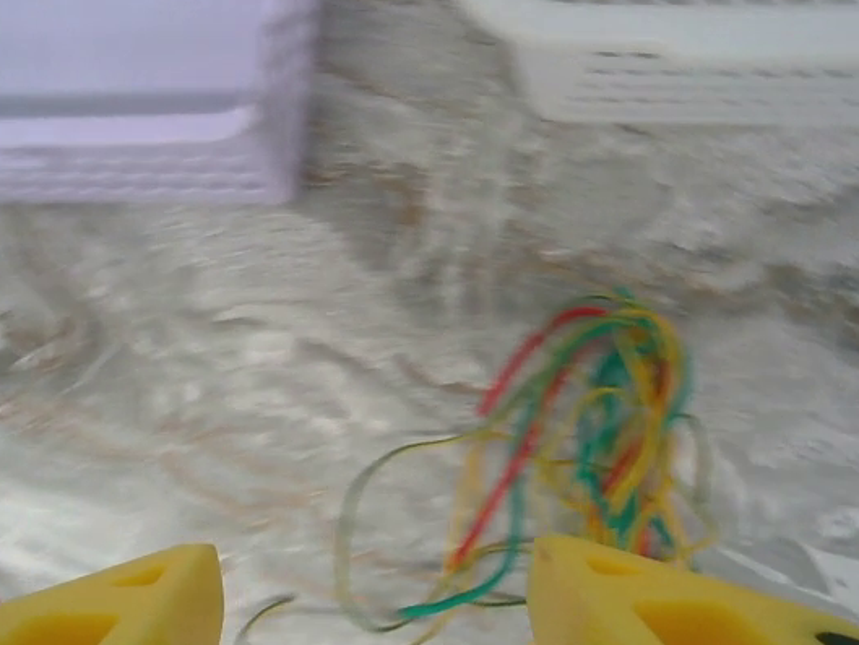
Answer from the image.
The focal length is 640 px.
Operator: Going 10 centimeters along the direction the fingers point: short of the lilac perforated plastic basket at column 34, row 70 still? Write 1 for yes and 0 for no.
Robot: 1
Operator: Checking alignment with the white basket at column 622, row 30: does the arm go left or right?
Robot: right
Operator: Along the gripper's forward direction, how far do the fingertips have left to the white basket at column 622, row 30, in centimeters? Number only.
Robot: 11.3
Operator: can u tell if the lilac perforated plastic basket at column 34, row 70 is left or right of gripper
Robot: left
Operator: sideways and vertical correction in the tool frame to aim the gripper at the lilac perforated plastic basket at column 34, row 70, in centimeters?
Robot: 16.4 left, then 5.6 up
